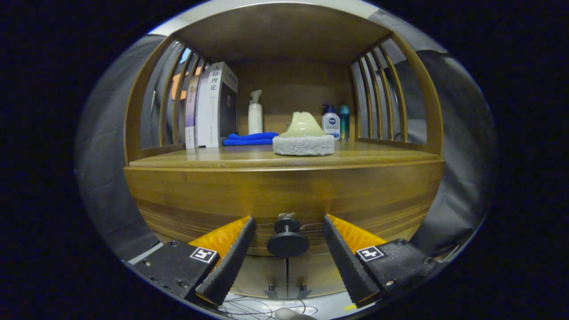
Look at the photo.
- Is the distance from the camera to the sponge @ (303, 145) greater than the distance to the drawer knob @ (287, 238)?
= Yes.
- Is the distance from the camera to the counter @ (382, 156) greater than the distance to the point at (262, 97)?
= No.
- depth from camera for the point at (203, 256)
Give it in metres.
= 0.060
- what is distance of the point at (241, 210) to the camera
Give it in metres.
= 0.141
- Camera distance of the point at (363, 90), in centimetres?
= 37.2
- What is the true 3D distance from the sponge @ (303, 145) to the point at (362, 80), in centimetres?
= 43.7
